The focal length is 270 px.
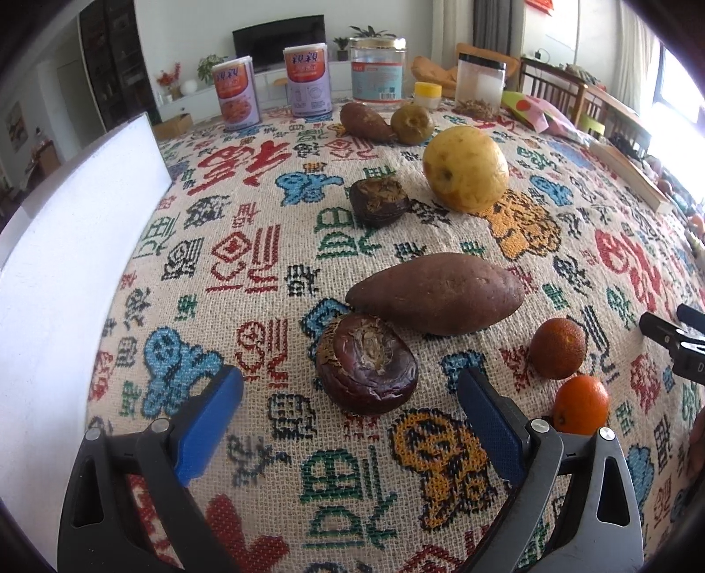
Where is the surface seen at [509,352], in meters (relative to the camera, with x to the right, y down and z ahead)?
(0.085, 0.032, 0.124)

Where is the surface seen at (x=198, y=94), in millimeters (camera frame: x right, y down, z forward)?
(-1500, -1959, 1865)

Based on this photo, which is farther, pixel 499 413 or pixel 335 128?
pixel 335 128

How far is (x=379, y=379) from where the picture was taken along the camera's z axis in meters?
0.10

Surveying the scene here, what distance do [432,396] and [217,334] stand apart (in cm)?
11.7

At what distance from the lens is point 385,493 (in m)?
0.09

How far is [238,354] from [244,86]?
39.5 centimetres

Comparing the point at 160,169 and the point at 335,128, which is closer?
the point at 160,169

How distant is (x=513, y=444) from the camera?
0.200ft

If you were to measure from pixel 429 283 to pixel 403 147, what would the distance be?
0.22m

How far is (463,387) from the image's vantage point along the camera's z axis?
104mm

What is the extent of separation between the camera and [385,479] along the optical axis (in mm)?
94

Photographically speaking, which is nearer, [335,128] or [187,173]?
[187,173]

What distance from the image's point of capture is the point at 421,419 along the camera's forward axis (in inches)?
4.30

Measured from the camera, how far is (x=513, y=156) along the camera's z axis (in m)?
0.27

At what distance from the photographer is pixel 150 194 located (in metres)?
0.22

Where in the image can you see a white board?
(66, 229)

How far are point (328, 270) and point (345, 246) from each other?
0.078 feet
